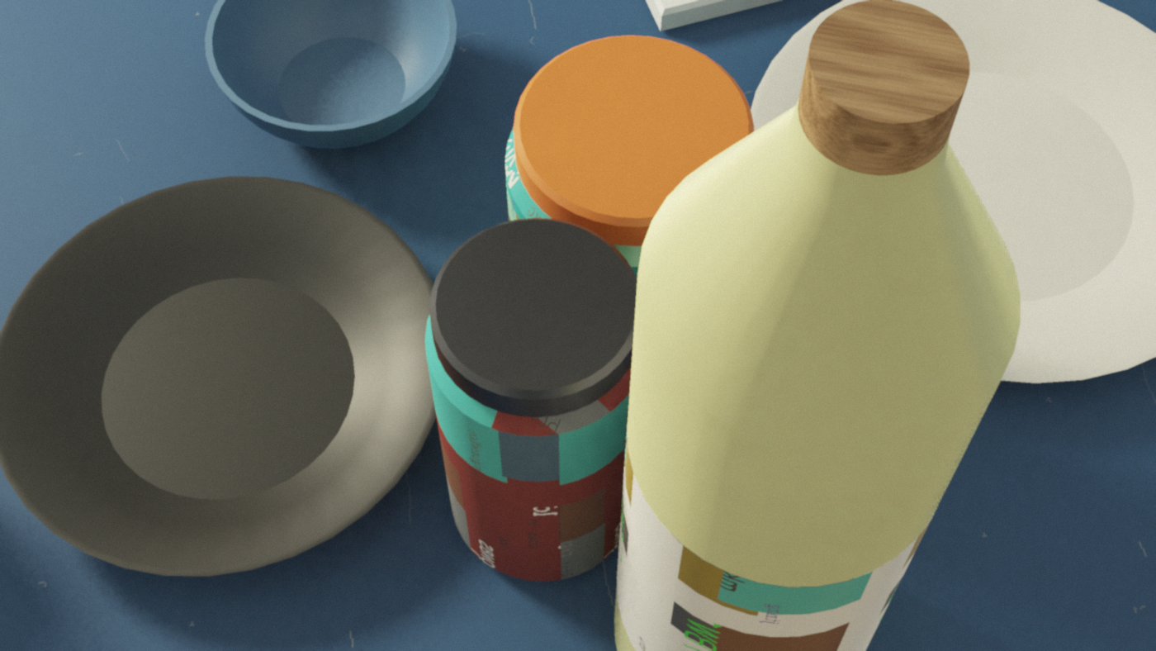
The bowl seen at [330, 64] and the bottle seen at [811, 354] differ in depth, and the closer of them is the bottle.
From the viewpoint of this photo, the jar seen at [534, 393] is 440 mm away.
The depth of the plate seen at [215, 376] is 600 mm.
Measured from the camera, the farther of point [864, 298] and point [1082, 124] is point [1082, 124].
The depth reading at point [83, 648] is 548 mm.
